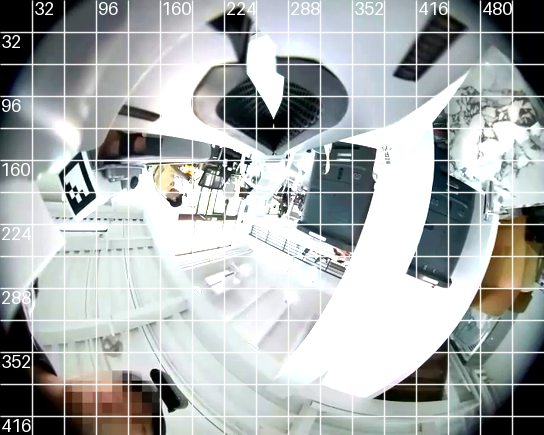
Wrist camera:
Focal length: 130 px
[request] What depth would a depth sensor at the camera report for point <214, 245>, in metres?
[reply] 6.35
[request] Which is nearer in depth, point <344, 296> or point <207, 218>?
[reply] point <344, 296>
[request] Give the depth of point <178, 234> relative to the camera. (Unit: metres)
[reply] 4.66
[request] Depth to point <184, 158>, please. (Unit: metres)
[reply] 0.11
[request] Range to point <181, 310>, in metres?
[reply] 1.25
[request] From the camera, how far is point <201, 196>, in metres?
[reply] 5.00
